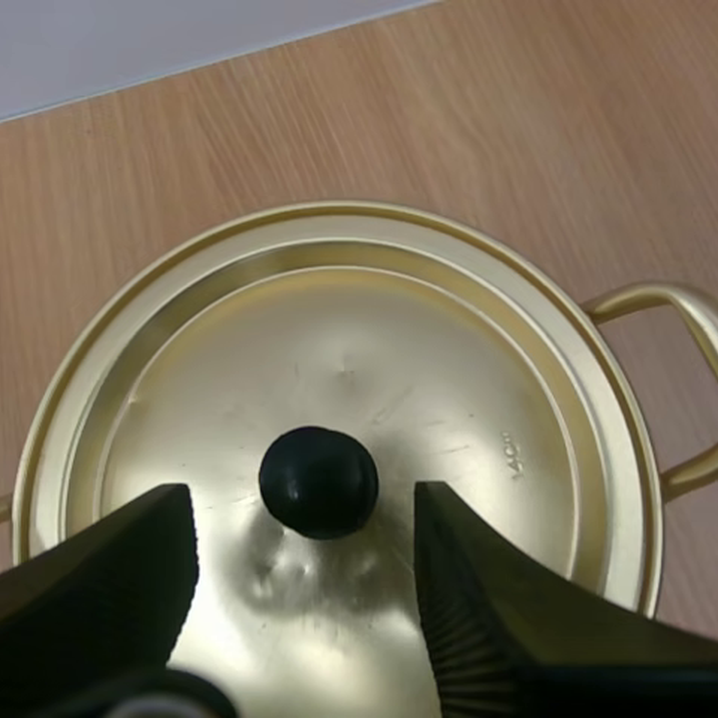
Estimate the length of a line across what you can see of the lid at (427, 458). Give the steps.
Physical span ≈ 17.0 cm
Endpoints: (22, 462), (647, 457)
Span in pixels = √((647 - 22)² + (462 - 457)²) = 625 px
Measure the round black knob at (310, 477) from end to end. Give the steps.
Physical span ≈ 2.7 cm
Endpoints: (264, 455), (371, 508)
Span in pixels = √((371 - 264)² + (508 - 455)²) = 119 px
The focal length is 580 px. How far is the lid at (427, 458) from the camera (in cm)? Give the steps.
Depth = focal length · physical span / span in pixels = 580 · 17.0 / 625 = 15.8 cm
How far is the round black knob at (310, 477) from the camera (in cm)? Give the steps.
Depth = focal length · physical span / span in pixels = 580 · 2.7 / 119 = 13.2 cm
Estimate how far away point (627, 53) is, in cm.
26.3
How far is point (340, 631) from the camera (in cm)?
14.4
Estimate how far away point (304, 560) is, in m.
0.148
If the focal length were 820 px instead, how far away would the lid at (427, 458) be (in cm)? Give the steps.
Depth = focal length · physical span / span in pixels = 820 · 17.0 / 625 = 22.3 cm
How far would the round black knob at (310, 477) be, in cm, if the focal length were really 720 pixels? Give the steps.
Depth = focal length · physical span / span in pixels = 720 · 2.7 / 119 = 16.3 cm
